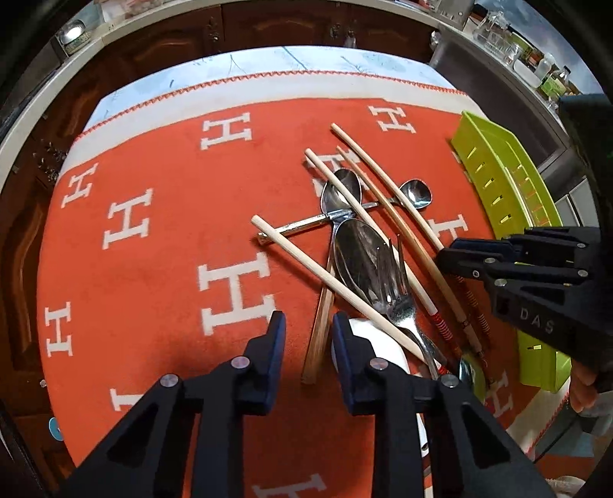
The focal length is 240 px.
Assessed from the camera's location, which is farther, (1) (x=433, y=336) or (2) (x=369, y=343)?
(1) (x=433, y=336)

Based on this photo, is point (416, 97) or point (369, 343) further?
point (416, 97)

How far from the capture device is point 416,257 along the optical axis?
0.521ft

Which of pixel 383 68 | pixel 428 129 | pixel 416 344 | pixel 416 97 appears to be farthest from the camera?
pixel 383 68

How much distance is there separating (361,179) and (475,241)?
0.326 ft

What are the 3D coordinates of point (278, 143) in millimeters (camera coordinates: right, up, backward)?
(-23, 99, -182)

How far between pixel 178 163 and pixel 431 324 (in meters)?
0.234

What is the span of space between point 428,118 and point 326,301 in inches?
10.44

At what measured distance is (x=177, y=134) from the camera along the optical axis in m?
0.179

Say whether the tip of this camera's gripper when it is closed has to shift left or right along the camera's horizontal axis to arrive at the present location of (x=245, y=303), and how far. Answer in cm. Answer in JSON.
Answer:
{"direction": "left", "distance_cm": 3.6}

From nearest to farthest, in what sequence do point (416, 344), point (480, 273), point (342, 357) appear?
point (342, 357) → point (480, 273) → point (416, 344)

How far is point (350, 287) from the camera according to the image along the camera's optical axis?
5.25 inches

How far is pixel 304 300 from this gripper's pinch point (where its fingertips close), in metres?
0.015

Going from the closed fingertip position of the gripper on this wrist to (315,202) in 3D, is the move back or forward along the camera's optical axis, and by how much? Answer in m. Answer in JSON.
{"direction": "forward", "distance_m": 0.035}

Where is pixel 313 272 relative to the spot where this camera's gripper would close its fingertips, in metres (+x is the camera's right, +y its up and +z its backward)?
(0.005, 0.028, -0.003)

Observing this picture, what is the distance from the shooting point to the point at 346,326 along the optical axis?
0.101 m

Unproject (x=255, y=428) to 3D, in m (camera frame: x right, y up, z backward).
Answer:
(-0.030, -0.100, -0.112)

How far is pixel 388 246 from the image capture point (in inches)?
5.60

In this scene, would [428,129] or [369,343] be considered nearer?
[369,343]

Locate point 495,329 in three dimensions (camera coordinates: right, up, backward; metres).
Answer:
(0.163, -0.059, -0.146)

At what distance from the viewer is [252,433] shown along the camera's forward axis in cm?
11.1

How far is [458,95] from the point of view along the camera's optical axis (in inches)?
11.00

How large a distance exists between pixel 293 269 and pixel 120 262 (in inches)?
5.13

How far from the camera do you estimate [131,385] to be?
0.109 m

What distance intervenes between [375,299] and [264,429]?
0.104 meters

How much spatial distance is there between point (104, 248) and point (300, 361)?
0.562 ft

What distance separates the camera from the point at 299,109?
202 mm
